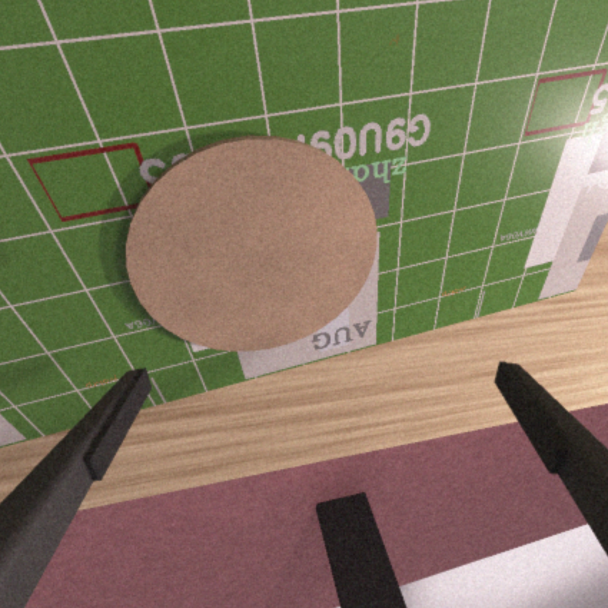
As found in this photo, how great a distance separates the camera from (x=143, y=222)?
0.402 ft

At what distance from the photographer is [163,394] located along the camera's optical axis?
18.4cm

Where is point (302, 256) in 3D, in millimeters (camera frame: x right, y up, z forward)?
(0, 19, 147)

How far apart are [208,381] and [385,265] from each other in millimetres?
101

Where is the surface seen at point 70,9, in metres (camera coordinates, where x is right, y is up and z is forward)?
(-0.057, 0.072, 0.087)

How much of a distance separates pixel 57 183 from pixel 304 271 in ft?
0.286

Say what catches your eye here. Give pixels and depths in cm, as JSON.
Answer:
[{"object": "coaster", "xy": [251, 243], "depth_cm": 13.7}]

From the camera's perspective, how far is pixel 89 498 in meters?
0.227

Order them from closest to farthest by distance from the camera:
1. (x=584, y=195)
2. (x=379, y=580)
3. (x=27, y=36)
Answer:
1. (x=27, y=36)
2. (x=584, y=195)
3. (x=379, y=580)

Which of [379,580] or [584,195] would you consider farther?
[379,580]

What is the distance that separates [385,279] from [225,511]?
2.097 m

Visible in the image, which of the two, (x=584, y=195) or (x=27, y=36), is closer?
(x=27, y=36)

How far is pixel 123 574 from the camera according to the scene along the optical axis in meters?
2.098

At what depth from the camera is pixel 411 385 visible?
9.41 inches

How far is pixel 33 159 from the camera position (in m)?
0.107

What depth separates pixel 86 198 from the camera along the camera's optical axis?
0.384 ft

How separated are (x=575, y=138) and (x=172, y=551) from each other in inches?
97.85

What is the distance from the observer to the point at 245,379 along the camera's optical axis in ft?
0.630
